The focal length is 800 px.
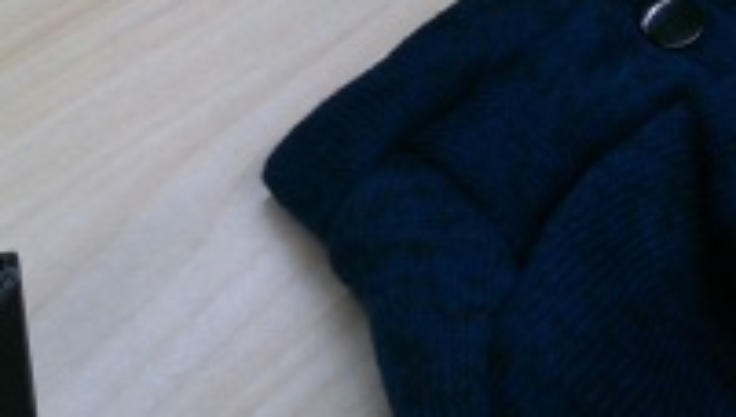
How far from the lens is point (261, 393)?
0.142 metres

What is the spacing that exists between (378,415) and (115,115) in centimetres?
8.4

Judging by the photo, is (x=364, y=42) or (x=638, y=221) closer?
(x=638, y=221)

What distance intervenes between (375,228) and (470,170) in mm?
19

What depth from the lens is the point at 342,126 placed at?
0.149 metres

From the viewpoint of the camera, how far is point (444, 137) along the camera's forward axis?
143 mm

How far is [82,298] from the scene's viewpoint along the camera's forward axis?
0.148 meters

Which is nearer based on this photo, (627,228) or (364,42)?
(627,228)

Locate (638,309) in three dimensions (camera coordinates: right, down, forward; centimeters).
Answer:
(4.3, 1.6, 12.8)

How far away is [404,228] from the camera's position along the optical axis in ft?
0.444

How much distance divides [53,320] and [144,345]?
18mm

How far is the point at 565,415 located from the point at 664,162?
49 millimetres

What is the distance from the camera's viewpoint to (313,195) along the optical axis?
0.492 feet

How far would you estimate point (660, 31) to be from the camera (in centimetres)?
15.7

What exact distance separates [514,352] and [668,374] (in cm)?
2.4

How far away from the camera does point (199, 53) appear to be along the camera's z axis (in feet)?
0.582

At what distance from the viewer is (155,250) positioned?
6.05 inches

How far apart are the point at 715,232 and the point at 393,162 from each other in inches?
2.19

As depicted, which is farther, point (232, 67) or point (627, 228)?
point (232, 67)

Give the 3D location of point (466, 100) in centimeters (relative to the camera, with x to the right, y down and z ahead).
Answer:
(1.8, -2.0, 14.7)

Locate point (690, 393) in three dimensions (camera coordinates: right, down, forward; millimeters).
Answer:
(49, 28, 122)
